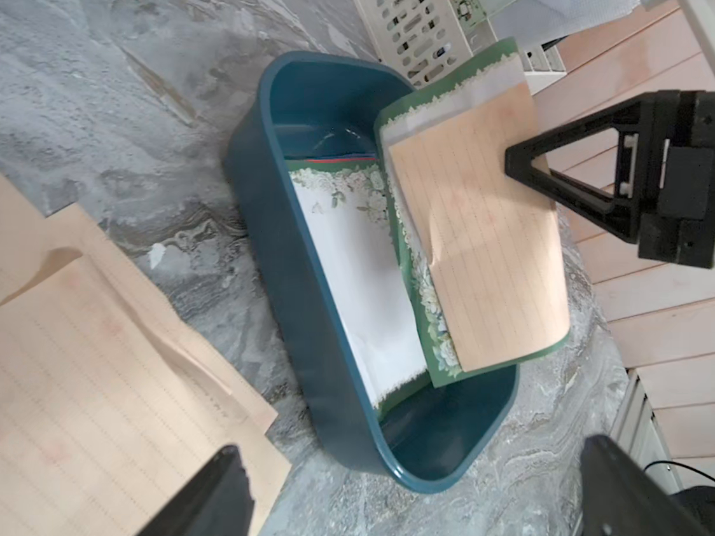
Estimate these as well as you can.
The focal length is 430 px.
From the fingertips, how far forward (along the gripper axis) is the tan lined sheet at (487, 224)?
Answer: About 15.1 centimeters along the axis.
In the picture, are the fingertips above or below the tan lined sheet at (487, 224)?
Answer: In the picture, the fingertips are below the tan lined sheet at (487, 224).
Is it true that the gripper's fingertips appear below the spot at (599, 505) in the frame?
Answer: No.
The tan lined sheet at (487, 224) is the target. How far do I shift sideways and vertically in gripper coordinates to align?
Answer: Move 4.1 centimeters right and 2.7 centimeters down.
